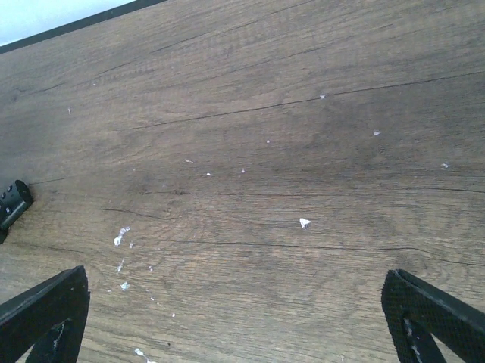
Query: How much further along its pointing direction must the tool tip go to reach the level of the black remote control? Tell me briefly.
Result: About 219 mm, forward only.
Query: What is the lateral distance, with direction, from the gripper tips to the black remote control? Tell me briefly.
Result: Something like 262 mm to the left.
